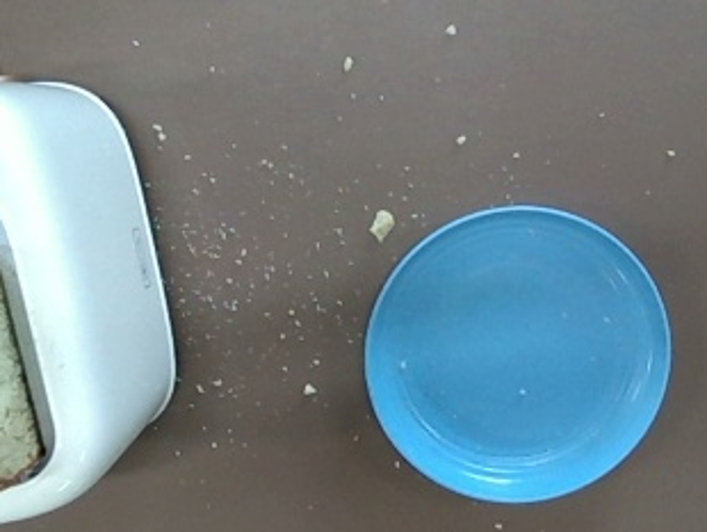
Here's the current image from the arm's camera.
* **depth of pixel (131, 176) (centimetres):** 55
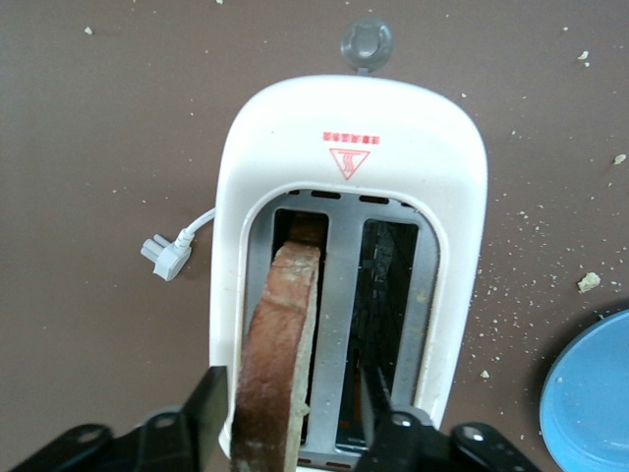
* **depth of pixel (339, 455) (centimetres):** 21
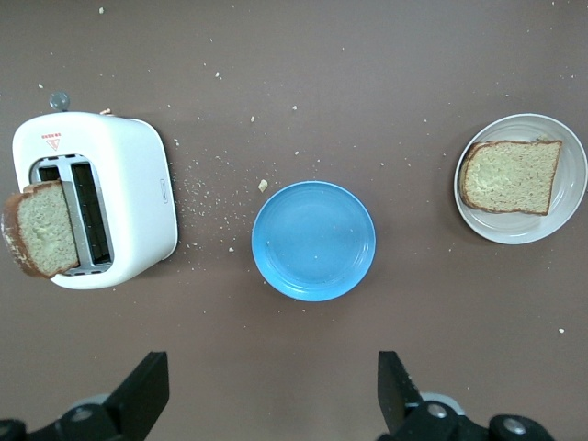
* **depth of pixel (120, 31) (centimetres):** 55
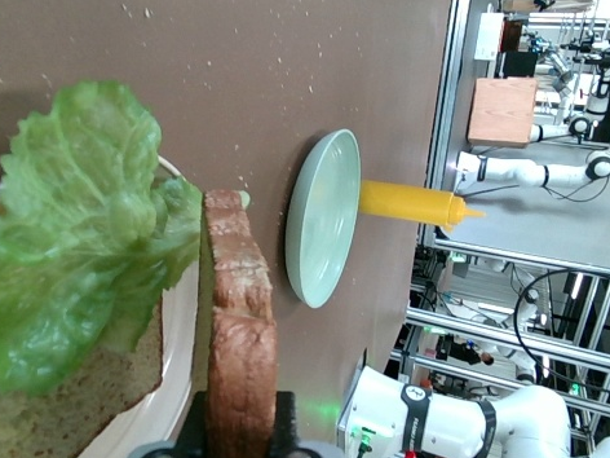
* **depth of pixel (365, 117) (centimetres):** 72
